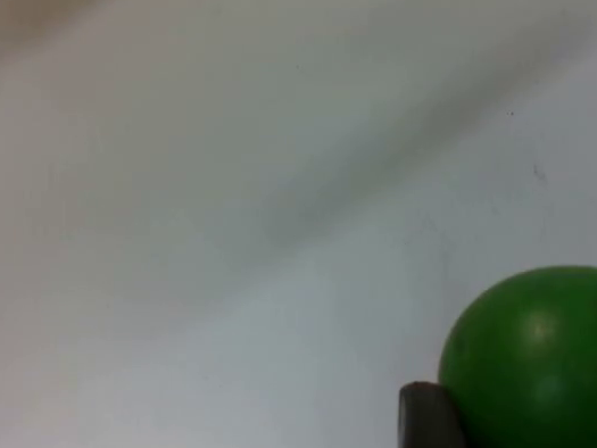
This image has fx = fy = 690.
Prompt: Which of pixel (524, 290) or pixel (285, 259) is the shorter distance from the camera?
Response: pixel (524, 290)

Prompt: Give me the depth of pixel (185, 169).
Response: 34.6 cm

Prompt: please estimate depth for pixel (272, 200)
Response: 34.7 cm

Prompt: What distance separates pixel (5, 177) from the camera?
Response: 34.3 cm

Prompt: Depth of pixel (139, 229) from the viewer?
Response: 34.4 cm

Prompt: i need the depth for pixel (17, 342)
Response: 33.8 cm

